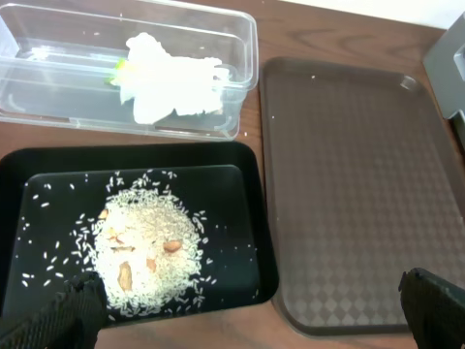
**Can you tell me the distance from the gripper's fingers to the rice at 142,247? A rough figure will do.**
~265 millimeters

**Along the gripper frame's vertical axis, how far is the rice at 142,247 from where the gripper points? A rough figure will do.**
142 millimeters down

